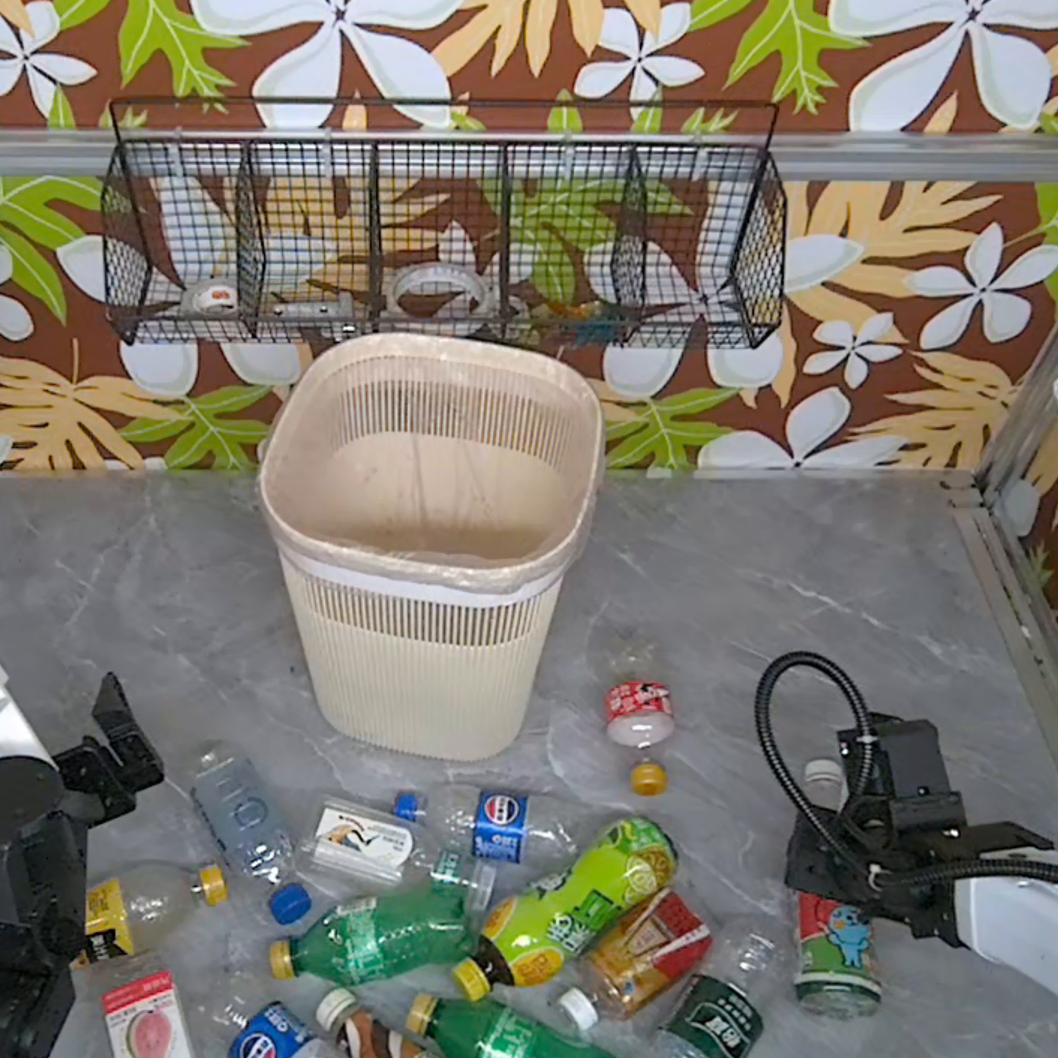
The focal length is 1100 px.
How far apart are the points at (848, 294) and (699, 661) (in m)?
0.388
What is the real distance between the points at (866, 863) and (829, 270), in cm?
61.9
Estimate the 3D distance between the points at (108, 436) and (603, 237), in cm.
58.2
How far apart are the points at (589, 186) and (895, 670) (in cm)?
54.5
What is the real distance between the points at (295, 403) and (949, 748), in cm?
67.8
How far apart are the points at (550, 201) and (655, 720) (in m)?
0.469
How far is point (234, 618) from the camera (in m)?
1.101
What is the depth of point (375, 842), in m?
0.892
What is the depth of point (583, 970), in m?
0.853
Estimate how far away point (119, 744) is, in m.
0.706
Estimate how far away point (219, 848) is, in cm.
90.9
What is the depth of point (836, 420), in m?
1.214
